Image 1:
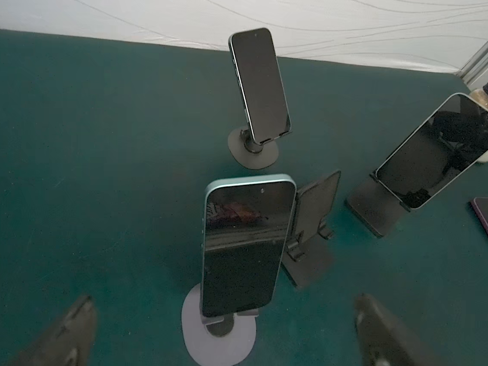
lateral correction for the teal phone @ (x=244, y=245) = right
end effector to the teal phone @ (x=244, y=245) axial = 11.7 centimetres
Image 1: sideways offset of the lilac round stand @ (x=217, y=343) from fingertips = left 0.3 centimetres
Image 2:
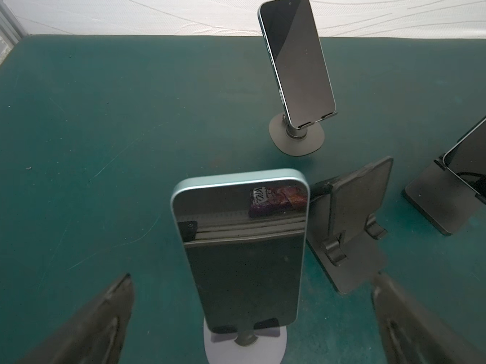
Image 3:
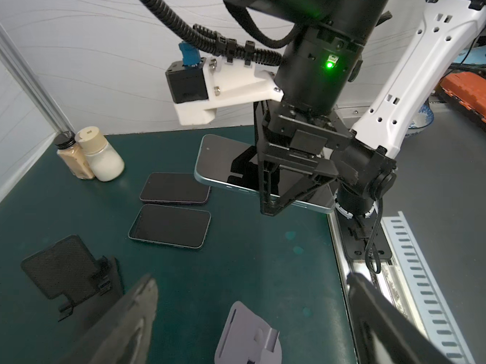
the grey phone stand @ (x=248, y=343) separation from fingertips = 22.6 centimetres
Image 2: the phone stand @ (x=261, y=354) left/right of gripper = right
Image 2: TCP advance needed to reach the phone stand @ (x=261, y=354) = 6.4 centimetres
